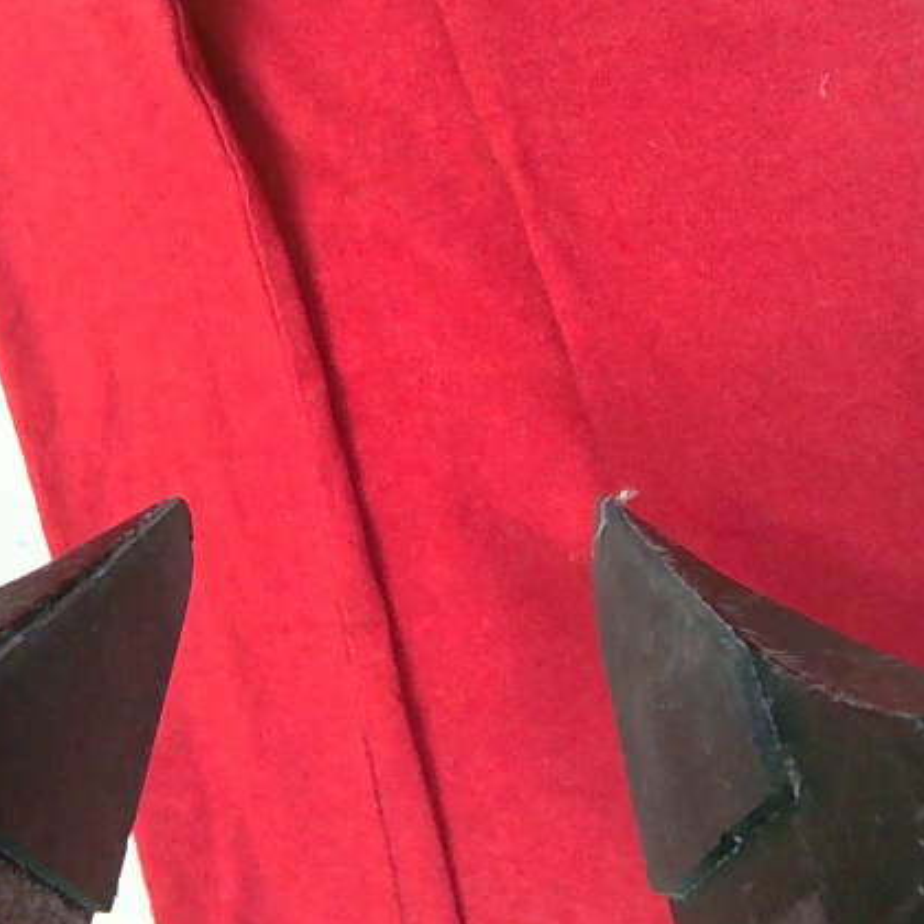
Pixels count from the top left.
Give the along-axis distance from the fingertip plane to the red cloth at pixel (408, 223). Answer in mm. 92 mm
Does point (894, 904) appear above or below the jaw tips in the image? below
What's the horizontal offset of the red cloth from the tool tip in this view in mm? right: 2 mm
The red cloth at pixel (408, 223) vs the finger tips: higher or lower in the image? higher
